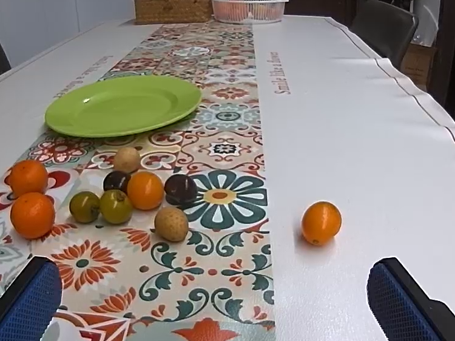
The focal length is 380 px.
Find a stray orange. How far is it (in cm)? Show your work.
Pixel: (322, 224)
Opposite edges: (310, 244), (331, 203)
Apparent span = sqrt((331 - 310)^2 + (244 - 203)^2) = 46 px
Actual span: about 3.5 cm
Distance = focal length * actual span / apparent span = 380 * 3.5 / 46 = 28.9 cm
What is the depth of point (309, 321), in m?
0.21
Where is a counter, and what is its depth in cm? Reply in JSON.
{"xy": [392, 156], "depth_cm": 39.3}
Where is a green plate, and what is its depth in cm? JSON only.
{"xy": [124, 105], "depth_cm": 53.5}
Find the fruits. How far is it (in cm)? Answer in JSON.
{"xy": [114, 195], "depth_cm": 30.2}
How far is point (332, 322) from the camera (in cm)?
21.2
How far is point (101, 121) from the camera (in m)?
0.49
